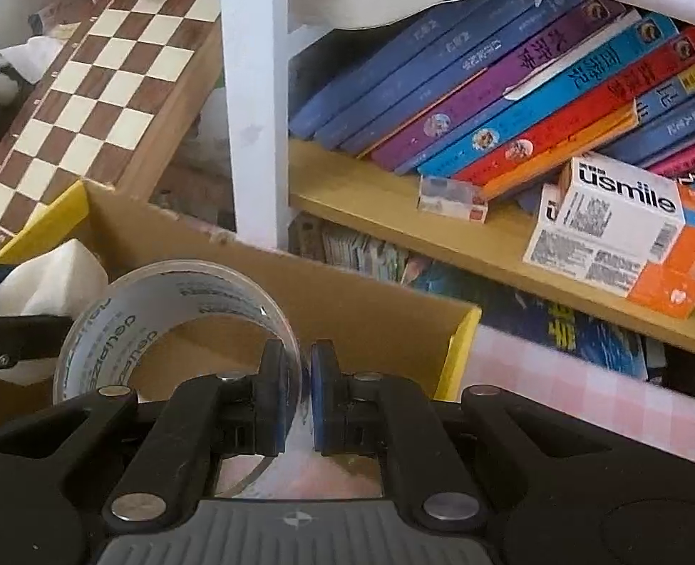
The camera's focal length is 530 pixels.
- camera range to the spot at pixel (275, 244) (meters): 0.430
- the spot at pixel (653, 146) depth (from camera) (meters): 0.337
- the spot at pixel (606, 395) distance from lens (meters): 0.354
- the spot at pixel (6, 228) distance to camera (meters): 0.347
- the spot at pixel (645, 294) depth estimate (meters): 0.354
